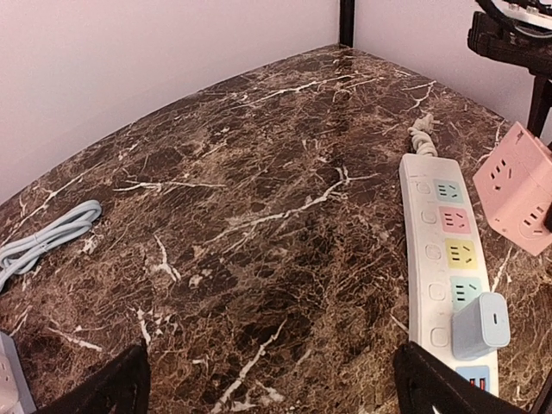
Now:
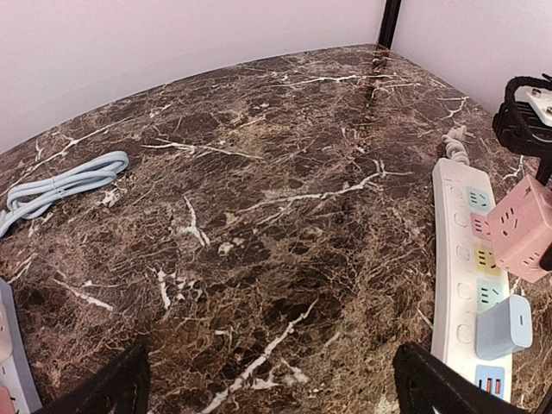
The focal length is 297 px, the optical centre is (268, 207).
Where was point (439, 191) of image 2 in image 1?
[405, 189]
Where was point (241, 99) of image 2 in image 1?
[203, 127]
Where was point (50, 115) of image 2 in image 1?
[29, 169]
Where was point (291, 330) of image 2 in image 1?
[263, 352]
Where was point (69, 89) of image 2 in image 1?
[42, 142]
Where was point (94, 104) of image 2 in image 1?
[68, 154]
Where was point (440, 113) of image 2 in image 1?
[405, 104]
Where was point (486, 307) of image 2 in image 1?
[463, 305]
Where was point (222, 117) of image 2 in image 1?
[185, 150]
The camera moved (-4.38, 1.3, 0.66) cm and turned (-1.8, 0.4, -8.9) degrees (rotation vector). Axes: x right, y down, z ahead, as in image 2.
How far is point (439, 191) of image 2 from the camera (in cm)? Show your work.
In image 1: (405, 189)
Lens distortion: too large to triangulate
Depth by eye ≈ 30.9 cm
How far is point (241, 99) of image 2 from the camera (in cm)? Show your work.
In image 1: (203, 127)
Lens distortion: too large to triangulate
Depth by eye ≈ 45.2 cm
